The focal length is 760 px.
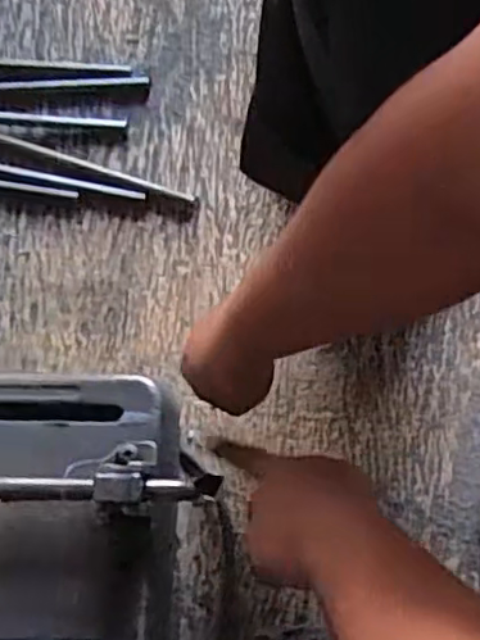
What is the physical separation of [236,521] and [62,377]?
7.60 inches

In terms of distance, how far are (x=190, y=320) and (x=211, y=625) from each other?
26.6 cm

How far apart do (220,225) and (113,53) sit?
21.8cm

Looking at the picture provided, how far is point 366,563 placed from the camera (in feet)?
1.21

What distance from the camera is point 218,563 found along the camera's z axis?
66.7cm

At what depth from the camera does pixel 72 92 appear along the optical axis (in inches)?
30.68

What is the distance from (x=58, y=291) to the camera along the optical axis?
0.73 meters

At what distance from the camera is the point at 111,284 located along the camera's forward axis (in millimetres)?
735

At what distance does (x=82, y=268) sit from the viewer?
0.74 m

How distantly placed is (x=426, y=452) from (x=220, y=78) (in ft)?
1.40

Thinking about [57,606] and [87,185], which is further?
[87,185]

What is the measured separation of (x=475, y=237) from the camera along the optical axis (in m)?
0.30

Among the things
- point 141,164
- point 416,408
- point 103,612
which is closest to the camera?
point 103,612

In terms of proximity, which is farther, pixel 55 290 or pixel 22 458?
pixel 55 290

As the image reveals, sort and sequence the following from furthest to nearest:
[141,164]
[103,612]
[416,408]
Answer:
[141,164], [416,408], [103,612]

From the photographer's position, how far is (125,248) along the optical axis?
2.437 ft

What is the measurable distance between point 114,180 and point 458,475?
1.399 ft

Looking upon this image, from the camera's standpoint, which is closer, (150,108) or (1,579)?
(1,579)

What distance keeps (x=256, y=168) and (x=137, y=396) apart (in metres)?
0.21

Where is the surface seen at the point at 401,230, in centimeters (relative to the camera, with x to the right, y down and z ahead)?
(7.0, -3.9, 32.3)

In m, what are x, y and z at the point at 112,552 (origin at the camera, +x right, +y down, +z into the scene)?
(-0.097, 0.179, 0.607)

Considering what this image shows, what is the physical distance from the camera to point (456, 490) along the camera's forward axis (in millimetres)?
668

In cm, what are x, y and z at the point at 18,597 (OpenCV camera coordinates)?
(-16.7, 21.0, 60.8)
